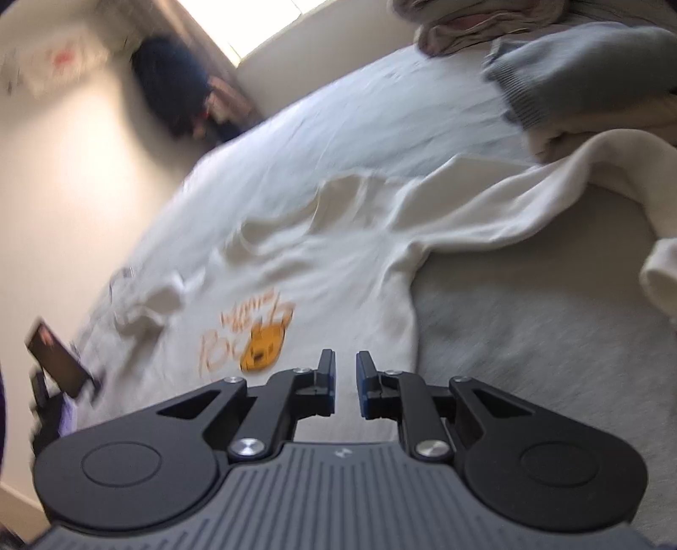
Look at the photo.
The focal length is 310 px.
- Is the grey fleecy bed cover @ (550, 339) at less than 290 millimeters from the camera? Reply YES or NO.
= YES
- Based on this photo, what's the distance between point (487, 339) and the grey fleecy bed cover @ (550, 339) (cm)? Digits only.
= 3.7
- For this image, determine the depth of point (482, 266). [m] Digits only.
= 0.195
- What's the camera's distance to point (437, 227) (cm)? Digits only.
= 24.1
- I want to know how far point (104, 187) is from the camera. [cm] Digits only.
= 163.8
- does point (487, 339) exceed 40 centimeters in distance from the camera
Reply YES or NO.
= NO
